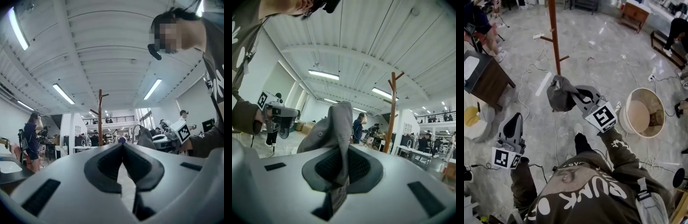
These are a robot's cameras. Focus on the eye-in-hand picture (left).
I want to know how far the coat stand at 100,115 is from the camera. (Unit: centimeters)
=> It's roughly 65.3 cm from the lens.
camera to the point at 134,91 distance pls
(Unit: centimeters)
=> The depth is 263.0 cm.
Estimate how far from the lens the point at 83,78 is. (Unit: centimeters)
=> About 176.0 cm.
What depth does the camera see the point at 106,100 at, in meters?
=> About 3.291 m.
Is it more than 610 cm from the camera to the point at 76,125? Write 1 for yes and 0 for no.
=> 0
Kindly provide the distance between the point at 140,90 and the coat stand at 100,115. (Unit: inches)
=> It comes to 96.7 in.
